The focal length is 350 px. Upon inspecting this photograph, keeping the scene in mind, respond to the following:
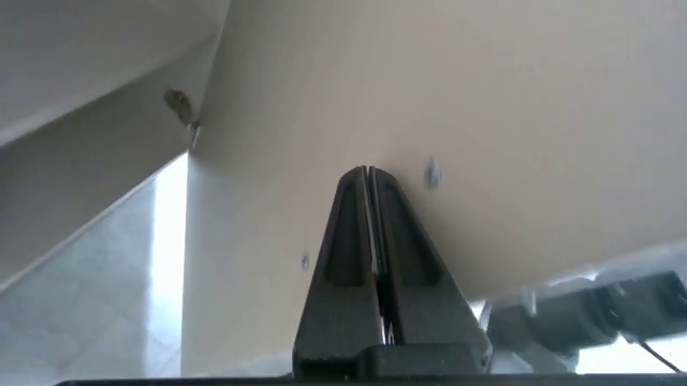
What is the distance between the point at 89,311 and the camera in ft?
1.938

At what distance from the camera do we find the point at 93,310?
59.3cm

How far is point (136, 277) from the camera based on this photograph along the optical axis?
64.8cm

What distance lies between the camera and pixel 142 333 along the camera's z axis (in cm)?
61.6

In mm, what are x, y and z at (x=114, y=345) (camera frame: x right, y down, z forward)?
(-387, 250, 590)

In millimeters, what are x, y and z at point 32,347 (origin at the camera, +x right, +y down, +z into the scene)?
(-478, 231, 537)

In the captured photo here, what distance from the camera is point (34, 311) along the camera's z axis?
555 millimetres

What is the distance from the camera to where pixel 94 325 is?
587 mm

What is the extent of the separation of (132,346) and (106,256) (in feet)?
0.552

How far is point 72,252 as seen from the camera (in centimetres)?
61.4

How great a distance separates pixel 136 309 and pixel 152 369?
0.109 m

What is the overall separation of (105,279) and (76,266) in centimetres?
5.1

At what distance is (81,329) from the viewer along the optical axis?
0.576 m

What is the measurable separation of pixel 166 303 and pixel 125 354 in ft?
0.333

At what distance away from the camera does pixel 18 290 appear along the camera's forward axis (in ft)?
1.822

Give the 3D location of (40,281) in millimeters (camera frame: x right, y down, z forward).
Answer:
(-497, 136, 572)
